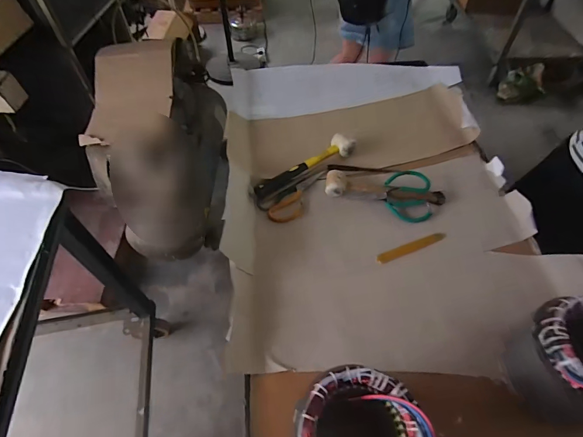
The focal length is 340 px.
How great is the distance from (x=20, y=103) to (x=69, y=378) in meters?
1.063

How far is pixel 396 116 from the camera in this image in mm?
831

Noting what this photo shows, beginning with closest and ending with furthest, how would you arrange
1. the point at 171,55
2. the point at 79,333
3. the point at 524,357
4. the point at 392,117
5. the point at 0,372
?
the point at 524,357, the point at 0,372, the point at 392,117, the point at 171,55, the point at 79,333

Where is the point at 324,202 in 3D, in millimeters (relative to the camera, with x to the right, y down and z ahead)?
(76, -36, 772)

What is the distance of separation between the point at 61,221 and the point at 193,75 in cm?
121.8

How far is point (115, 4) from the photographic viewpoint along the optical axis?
5.454 feet

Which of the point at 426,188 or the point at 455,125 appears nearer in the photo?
the point at 426,188

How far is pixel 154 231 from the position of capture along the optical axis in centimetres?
140.4

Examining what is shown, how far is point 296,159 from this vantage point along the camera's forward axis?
88.8 centimetres

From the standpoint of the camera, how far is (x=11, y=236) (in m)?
0.745

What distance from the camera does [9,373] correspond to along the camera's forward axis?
1.911 feet

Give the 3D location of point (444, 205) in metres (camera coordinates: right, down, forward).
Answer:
(0.342, -0.028, 0.754)

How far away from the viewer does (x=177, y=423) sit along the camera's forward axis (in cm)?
123.3

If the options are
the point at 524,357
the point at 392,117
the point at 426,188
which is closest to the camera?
the point at 524,357

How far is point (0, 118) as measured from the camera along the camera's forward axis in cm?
130.1

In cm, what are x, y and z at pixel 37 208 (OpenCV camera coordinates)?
(-55.6, -2.2, 76.2)

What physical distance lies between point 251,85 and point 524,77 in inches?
83.90

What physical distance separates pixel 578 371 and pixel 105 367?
162.0 centimetres

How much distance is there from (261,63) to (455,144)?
2.196m

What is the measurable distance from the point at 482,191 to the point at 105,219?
154.6cm

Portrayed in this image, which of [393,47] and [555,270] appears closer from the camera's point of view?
[555,270]

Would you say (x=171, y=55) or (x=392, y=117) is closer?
(x=392, y=117)

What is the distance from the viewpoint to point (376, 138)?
843 mm
